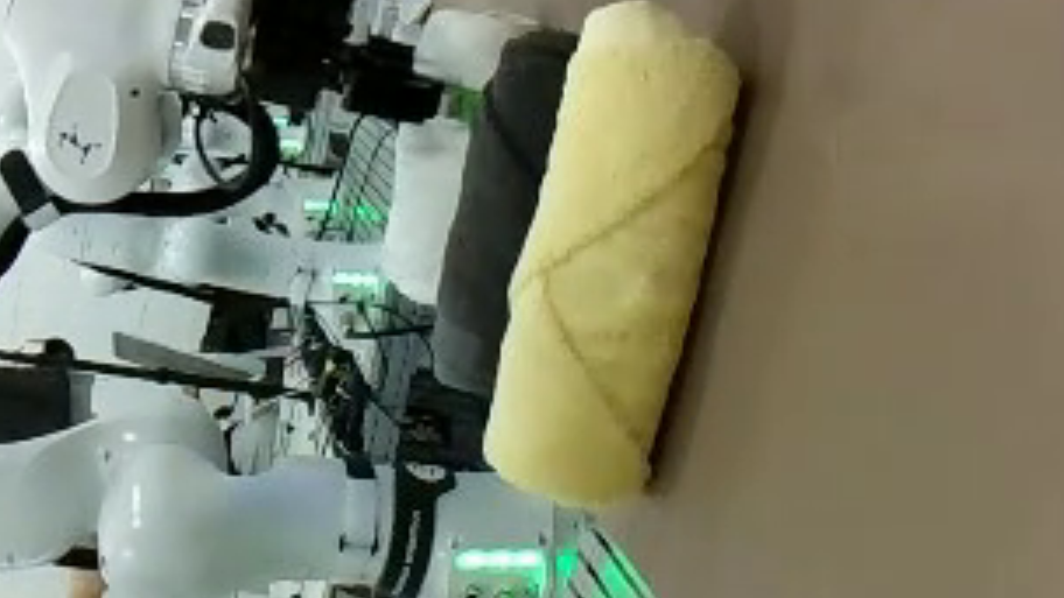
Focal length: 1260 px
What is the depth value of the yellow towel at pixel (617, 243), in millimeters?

544 millimeters.

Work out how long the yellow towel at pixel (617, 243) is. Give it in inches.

9.0 inches.

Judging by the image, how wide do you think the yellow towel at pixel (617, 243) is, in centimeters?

8.1 centimeters.

